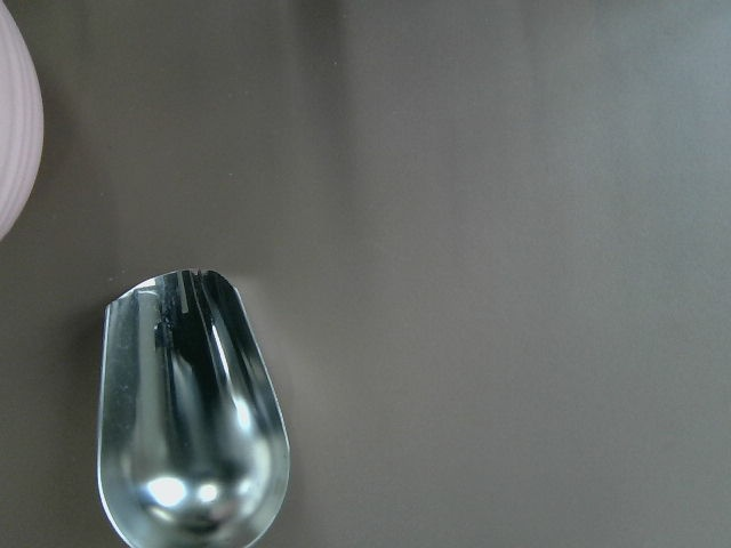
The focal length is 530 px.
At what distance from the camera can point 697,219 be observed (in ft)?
0.99

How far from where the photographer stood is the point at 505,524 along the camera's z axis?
0.31 meters

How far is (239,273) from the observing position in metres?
0.30

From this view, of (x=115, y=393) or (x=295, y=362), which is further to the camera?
(x=295, y=362)

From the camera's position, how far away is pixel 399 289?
30.1cm

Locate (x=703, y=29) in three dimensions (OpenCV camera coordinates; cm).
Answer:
(18.8, -13.6, 29.3)

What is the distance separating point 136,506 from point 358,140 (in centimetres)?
22.5

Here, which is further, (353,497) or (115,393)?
(353,497)

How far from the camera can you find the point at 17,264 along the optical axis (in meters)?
0.29

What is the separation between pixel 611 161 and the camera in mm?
298

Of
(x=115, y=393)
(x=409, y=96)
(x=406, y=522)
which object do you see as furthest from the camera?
(x=406, y=522)

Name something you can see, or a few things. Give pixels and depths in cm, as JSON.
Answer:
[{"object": "metal scoop", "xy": [187, 411], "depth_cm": 27.7}]

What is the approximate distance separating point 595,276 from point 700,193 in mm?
76

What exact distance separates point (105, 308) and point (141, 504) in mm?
107

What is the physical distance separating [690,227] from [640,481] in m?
0.15

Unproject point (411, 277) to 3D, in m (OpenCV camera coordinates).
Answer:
(0.026, 0.003, 0.301)

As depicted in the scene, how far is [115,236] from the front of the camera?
29.4cm

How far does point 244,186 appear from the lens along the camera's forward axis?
294 mm
